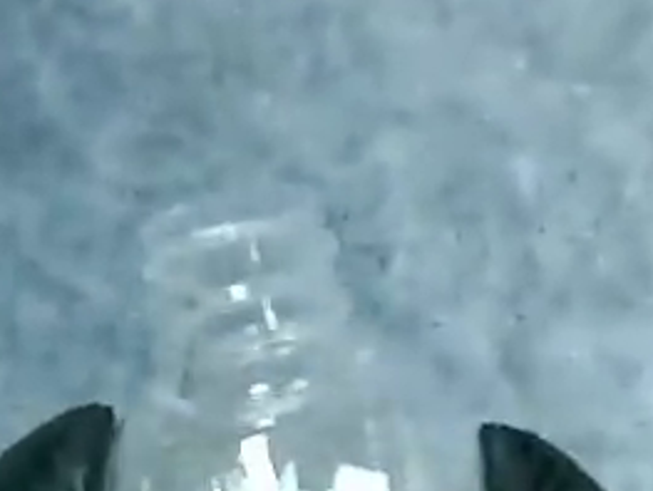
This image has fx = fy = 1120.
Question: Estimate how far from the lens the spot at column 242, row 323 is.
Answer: Estimated at 142 mm.

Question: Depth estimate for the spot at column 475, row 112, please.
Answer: It's about 138 mm away.

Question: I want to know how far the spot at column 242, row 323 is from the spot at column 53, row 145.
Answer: ~32 mm

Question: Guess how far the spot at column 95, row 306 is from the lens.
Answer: I'd estimate 141 mm.

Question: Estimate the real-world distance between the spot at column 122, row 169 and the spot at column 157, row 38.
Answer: Around 17 mm.

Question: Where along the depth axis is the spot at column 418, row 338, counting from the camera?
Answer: Roughly 144 mm.

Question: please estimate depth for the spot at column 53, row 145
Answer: I'd say 136 mm.

